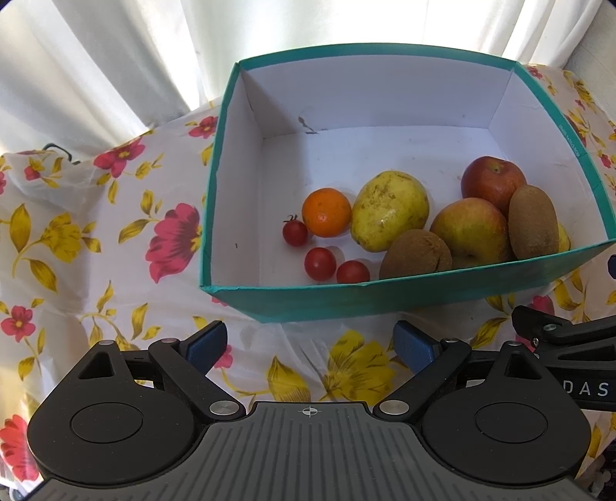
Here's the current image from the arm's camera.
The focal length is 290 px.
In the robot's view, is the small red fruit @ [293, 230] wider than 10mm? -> Yes
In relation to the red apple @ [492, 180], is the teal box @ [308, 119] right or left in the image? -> left
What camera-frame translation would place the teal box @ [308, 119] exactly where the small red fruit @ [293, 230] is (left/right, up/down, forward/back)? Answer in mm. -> 13 to the left, 124 down, 43 back
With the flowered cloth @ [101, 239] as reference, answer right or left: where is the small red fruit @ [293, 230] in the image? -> right
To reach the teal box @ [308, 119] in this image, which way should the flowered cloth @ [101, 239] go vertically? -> up
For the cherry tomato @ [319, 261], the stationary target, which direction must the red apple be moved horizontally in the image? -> left
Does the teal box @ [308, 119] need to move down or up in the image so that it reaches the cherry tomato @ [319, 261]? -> down
